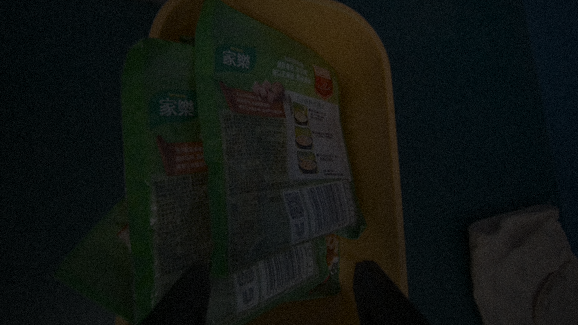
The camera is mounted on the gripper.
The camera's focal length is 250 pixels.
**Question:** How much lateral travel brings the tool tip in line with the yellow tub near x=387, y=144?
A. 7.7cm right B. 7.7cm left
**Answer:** A

